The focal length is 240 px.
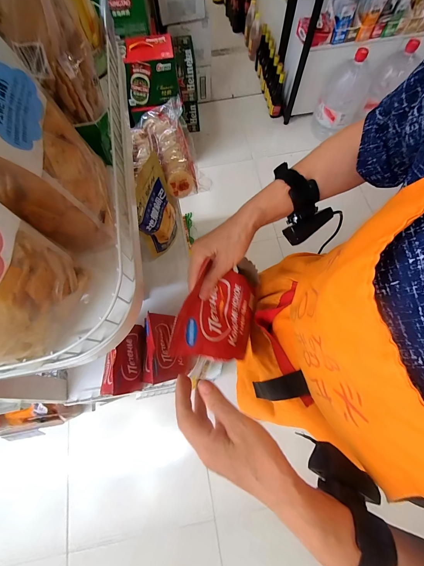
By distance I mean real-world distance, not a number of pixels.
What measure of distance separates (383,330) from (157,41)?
1514 millimetres

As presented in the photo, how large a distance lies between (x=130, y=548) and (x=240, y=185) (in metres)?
2.017

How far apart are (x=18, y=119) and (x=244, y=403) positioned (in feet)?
2.064

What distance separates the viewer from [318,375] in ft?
0.874

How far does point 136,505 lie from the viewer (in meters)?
1.287

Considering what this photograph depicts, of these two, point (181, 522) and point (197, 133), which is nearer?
point (181, 522)

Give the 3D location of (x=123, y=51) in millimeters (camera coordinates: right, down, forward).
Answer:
(-397, -1033, 1051)

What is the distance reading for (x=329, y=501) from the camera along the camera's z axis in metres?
0.225

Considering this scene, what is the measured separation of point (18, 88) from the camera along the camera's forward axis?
225 millimetres

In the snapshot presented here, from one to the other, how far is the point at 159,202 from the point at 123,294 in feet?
1.152

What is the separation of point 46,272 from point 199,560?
1691 mm

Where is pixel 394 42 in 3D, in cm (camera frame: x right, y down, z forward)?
(99.1, -130.6, 127.0)

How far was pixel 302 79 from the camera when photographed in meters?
1.446

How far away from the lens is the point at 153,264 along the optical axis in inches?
28.57

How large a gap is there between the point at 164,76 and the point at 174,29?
57.4cm

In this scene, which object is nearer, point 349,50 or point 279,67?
point 349,50

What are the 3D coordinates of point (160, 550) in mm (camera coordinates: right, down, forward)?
(-247, 1280, 1225)

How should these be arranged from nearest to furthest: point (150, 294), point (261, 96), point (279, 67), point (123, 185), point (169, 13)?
point (123, 185) < point (150, 294) < point (169, 13) < point (279, 67) < point (261, 96)

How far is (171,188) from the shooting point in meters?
0.683

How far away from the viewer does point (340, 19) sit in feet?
3.921

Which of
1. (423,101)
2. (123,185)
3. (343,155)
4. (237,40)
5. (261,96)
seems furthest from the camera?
(237,40)

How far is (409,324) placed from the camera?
16.5cm

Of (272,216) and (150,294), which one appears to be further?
(150,294)
